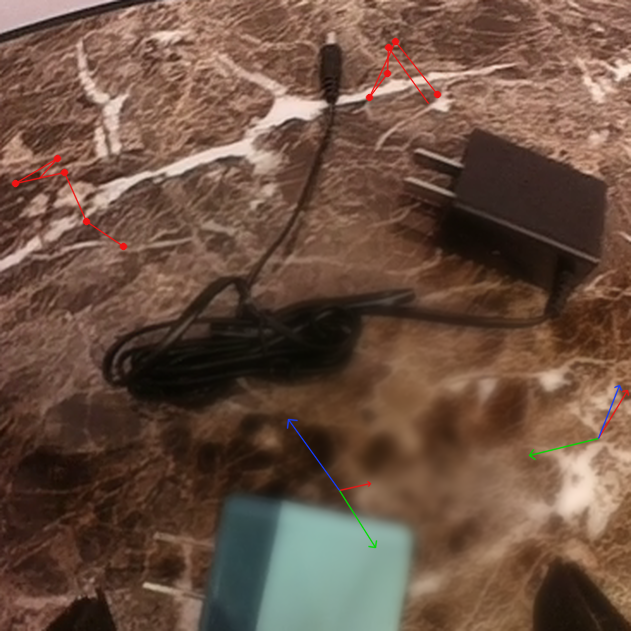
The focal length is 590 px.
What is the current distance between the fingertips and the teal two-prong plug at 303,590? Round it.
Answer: 3 centimeters.
